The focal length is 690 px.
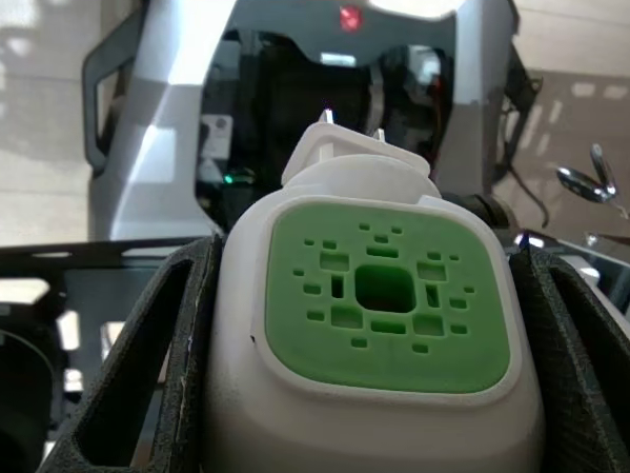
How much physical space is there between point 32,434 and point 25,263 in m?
0.106

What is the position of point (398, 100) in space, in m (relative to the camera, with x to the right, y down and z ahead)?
(0.107, -0.176, 0.911)

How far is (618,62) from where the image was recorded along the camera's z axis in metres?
1.152

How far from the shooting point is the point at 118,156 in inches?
33.17

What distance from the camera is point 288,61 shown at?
2.833ft

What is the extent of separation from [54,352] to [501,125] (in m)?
0.717

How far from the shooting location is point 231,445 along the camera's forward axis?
0.311 feet

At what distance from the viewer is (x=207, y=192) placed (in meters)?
0.901

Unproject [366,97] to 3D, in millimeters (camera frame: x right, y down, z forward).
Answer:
(65, -178, 897)

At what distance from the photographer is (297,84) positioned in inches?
34.35

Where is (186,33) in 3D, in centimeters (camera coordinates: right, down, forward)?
(-14.0, -21.8, 75.1)

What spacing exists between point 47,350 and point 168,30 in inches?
17.40

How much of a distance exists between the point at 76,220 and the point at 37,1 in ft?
1.220

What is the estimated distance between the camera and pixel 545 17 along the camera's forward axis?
3.548 feet

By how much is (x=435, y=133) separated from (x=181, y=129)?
34.5cm

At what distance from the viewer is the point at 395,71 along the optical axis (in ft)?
2.925

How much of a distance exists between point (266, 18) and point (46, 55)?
15.09 inches

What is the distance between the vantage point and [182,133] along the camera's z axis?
825mm
